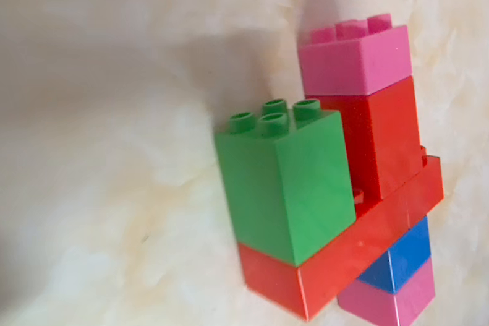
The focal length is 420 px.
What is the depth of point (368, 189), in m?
0.171
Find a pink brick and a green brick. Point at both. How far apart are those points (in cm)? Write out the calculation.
Pink brick: pixel (353, 57), depth ≈ 16.0 cm
Green brick: pixel (284, 158), depth ≈ 13.2 cm
Offset across the image ≈ 4.5 cm
Depth offset = 16.0 − 13.2 = 2.8 cm
Distance = √(offset across the image² + depth offset²) = √(4.5² + 2.8²) = 5.3 cm
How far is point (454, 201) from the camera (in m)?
0.278
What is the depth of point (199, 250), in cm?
14.8
